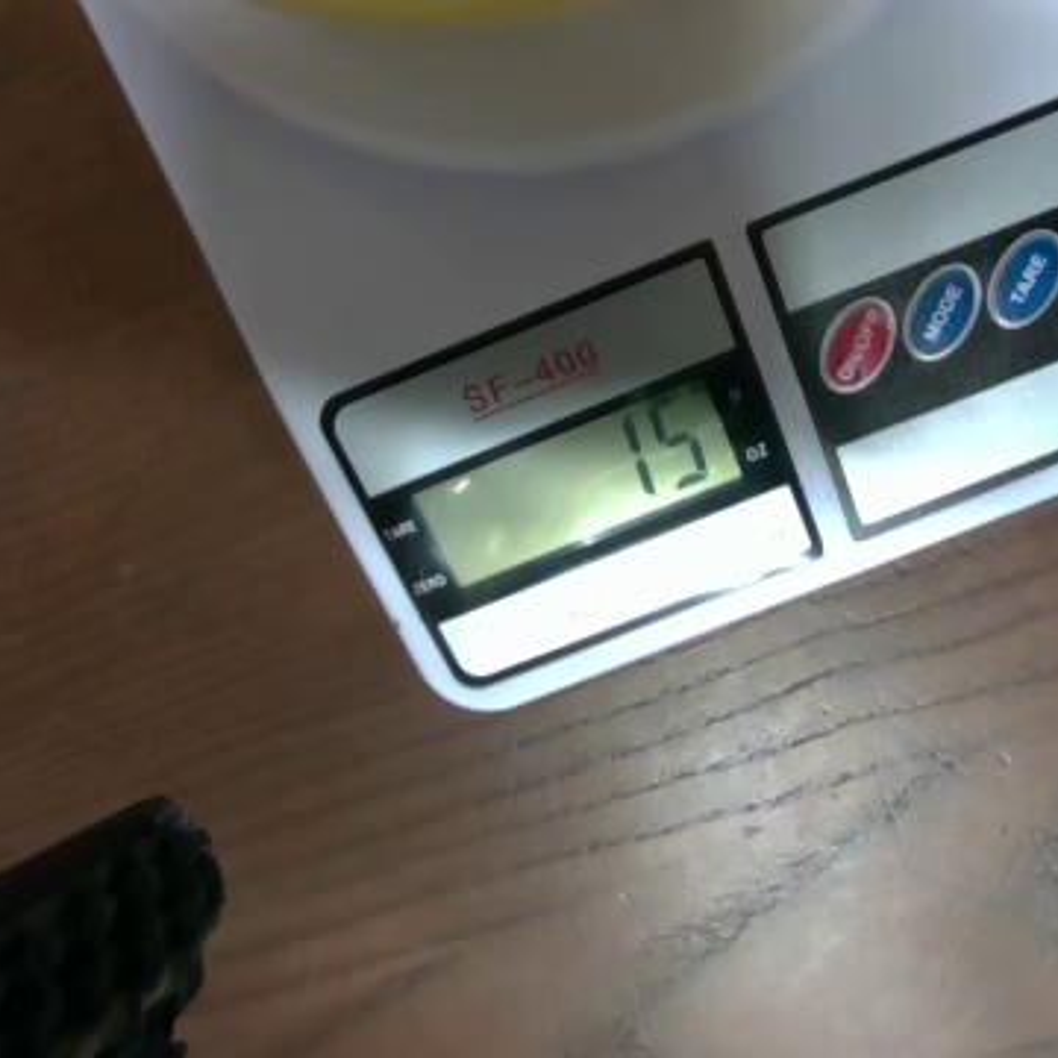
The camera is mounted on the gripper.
**To drag the red button at pixel (865, 333) away from the display, should I pull it leftward in the picture?
a) yes
b) no**
b) no

**If a robot that mixes up left and right were told to grab the one on the right in this view, which of the red button at pixel (865, 333) or the display would it grab?
a) the display
b) the red button**
a) the display

